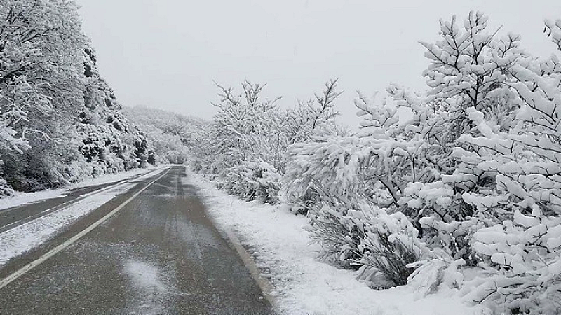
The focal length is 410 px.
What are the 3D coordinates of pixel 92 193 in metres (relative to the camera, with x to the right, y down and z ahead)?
(-7.96, 1.53, 17.19)

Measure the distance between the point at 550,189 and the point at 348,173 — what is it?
8.01ft

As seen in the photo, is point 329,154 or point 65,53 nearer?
point 329,154

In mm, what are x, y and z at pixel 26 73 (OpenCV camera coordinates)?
(-10458, -3486, 16719)

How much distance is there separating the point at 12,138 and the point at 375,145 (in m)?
14.3

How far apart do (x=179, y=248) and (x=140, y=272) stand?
5.22 ft

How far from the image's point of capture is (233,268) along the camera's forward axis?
19.3 feet

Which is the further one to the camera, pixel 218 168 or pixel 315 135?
pixel 218 168

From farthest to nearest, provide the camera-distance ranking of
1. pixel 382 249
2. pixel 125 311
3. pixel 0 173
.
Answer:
pixel 0 173 → pixel 382 249 → pixel 125 311

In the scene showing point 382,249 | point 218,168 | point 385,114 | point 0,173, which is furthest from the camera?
point 218,168

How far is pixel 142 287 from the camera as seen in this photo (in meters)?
4.84

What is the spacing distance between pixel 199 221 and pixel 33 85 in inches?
450

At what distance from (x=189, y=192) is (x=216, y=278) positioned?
15057mm

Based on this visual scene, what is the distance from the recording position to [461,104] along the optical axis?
561 centimetres

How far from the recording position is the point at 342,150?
5.57 m

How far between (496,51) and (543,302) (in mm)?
3166

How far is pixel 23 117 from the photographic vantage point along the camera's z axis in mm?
15469

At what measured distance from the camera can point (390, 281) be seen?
16.6 feet

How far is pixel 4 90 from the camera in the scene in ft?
53.1

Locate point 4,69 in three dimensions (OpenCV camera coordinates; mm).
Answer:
(-11171, -3563, 16406)

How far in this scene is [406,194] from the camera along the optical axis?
529 cm

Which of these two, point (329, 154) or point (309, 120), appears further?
point (309, 120)

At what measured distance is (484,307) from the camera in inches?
147
